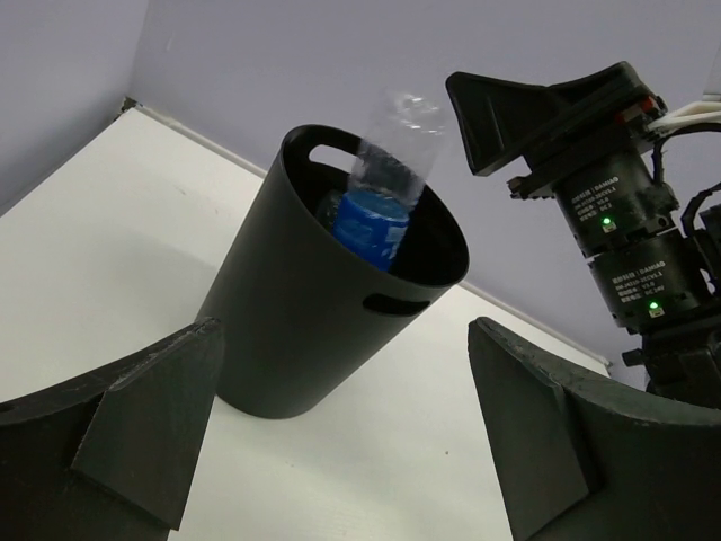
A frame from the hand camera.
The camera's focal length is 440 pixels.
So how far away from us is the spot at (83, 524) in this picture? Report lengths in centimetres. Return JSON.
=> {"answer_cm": 7.9}
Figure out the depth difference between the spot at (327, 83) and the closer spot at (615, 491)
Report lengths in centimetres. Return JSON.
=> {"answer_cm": 63.1}
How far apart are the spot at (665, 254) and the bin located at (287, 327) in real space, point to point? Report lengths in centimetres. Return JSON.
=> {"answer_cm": 27.2}
